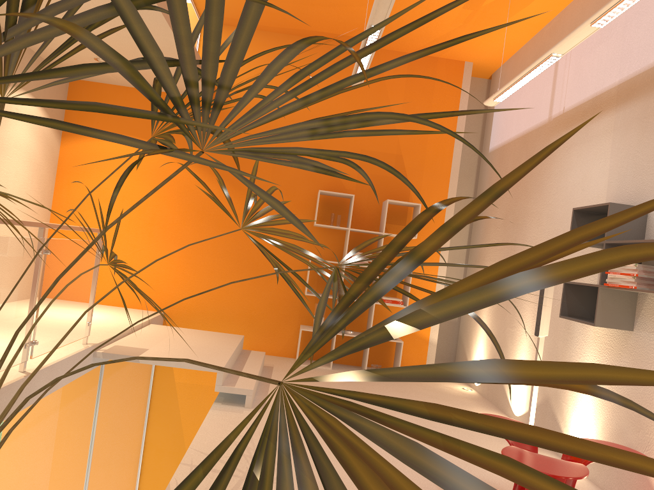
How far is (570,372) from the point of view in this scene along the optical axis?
0.61 meters

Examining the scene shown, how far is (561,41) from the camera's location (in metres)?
3.61

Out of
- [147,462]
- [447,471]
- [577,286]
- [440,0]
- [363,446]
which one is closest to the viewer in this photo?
[447,471]

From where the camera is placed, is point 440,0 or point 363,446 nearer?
point 363,446

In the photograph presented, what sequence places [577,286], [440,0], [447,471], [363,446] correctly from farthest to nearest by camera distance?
1. [440,0]
2. [577,286]
3. [363,446]
4. [447,471]

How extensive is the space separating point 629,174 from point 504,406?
103 inches

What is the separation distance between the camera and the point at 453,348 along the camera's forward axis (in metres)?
7.38

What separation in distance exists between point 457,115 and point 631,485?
3.21 m

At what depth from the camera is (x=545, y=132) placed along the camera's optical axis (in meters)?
5.34

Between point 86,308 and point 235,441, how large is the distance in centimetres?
154

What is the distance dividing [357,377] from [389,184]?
6255 millimetres

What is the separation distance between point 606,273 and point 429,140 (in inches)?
148

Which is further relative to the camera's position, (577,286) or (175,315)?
(175,315)

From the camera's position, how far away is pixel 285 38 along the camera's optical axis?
6.81 meters

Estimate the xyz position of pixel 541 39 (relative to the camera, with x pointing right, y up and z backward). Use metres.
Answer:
(2.17, 2.08, -5.73)

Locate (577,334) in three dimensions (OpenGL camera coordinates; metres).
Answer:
(1.88, -0.67, -4.25)

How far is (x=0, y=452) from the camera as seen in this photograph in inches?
126

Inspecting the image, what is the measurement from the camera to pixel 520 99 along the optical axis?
6.11 metres

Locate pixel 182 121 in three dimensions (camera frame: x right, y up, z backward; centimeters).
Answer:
(-25, 22, -99)

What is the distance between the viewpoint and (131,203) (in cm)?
670

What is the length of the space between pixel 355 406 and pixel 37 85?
20.8 feet

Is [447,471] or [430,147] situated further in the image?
[430,147]

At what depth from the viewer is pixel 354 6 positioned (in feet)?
19.1
